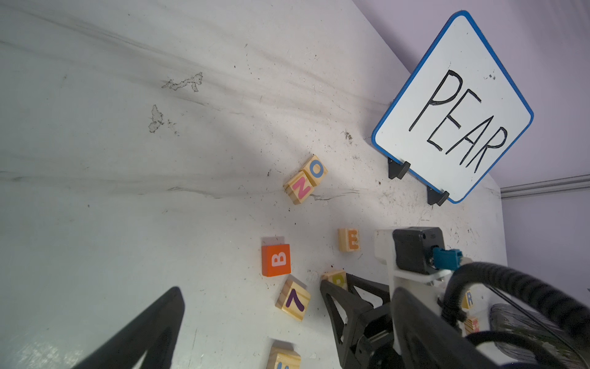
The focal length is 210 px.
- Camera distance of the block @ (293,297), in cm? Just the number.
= 23
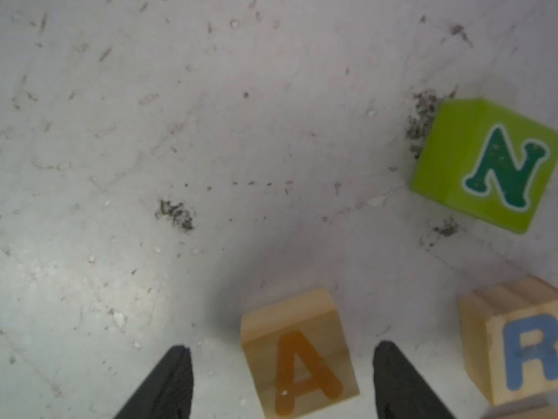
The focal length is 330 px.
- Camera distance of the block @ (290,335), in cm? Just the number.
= 10
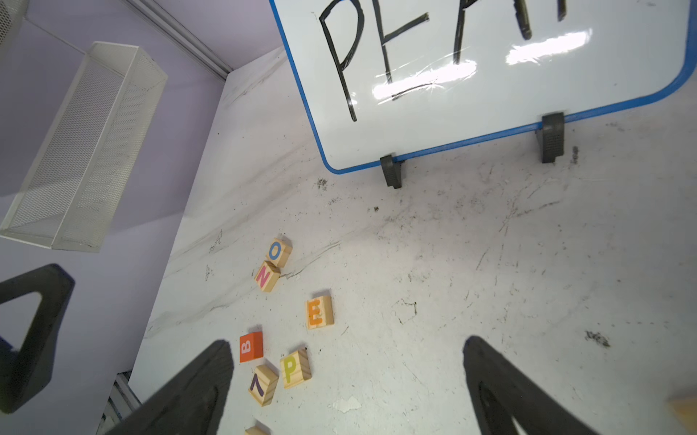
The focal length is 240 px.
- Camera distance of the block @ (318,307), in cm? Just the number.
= 28
